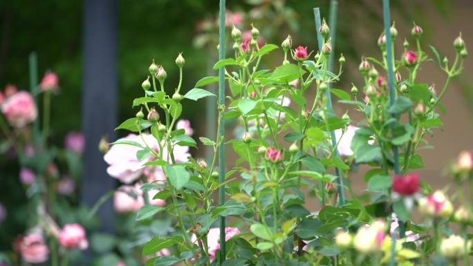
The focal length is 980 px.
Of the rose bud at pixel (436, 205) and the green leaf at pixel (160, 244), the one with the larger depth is the green leaf.
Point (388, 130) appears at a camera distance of 5.7 ft.
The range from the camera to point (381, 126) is 5.6 ft.
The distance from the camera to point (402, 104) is 5.5 ft.
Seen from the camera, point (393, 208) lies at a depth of 5.5 ft.
